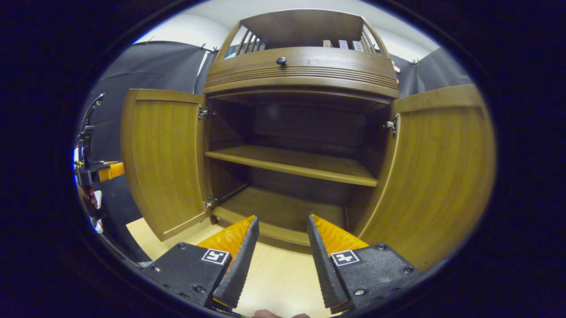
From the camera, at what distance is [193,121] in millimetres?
332

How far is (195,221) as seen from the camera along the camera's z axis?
39.0 centimetres

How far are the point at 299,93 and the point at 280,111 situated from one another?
10.82 inches

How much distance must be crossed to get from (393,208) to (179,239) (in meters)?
0.72

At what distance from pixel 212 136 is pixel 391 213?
0.54 meters

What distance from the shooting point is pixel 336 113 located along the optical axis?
493mm

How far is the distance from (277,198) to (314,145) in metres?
0.34

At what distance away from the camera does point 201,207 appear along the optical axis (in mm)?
423

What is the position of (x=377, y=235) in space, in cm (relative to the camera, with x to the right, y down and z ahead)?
(20.4, 18.0, 21.9)

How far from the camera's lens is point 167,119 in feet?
0.82

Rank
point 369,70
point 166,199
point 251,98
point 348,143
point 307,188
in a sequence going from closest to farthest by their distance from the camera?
point 369,70 < point 166,199 < point 251,98 < point 348,143 < point 307,188

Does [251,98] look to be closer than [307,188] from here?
Yes

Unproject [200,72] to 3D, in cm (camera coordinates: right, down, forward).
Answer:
(-73.1, -89.9, 83.7)

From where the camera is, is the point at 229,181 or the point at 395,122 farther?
the point at 229,181

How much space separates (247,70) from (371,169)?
465 mm

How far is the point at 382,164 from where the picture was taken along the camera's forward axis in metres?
0.27

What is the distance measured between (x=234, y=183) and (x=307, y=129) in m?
0.41

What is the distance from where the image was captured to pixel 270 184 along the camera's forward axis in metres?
0.72

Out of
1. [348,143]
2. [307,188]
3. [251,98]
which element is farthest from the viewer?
[307,188]

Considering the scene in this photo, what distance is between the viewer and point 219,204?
1.720 feet

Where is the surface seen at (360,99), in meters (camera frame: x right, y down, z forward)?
(0.173, -0.161, 0.256)

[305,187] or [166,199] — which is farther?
[305,187]

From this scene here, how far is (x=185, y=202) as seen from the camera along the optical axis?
0.35 meters
